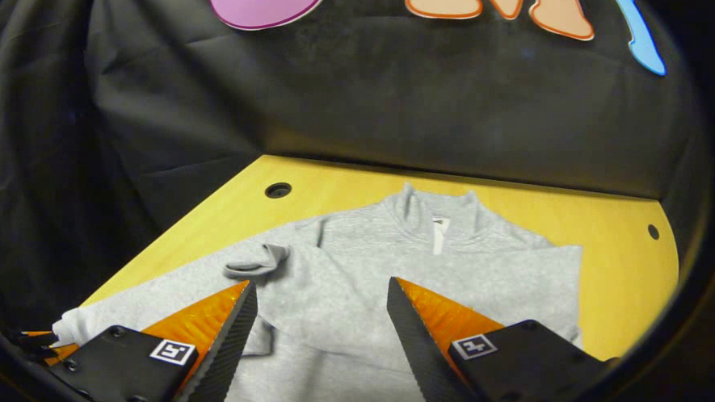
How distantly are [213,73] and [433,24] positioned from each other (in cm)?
41.4

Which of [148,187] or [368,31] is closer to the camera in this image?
[368,31]

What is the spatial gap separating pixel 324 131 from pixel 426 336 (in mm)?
444

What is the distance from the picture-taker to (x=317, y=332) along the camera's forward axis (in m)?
0.23

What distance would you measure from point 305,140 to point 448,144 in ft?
0.91

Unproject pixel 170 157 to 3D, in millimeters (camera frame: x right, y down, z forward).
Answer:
(-470, -115, 524)

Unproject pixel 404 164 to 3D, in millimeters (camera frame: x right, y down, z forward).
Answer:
(91, -78, 489)

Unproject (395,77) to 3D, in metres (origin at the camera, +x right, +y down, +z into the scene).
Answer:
(0.068, -0.223, 0.373)

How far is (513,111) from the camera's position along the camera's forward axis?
0.36 metres

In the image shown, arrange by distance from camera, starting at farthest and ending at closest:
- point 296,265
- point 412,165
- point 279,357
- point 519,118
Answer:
point 412,165 > point 519,118 > point 296,265 > point 279,357

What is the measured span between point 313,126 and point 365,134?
0.10m

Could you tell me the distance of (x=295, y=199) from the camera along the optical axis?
0.45m

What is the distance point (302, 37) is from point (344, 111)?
0.17 metres

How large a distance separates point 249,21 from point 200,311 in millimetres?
473

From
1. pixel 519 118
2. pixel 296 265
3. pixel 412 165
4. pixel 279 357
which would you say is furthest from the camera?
pixel 412 165

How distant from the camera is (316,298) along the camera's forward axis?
26.5 centimetres

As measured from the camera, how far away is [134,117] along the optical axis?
0.44 m

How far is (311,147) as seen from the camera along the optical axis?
0.51 meters

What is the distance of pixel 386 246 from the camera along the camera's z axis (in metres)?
0.34

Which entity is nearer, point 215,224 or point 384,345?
point 384,345

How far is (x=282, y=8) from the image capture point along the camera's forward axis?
0.29 meters

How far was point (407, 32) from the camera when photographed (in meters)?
0.31
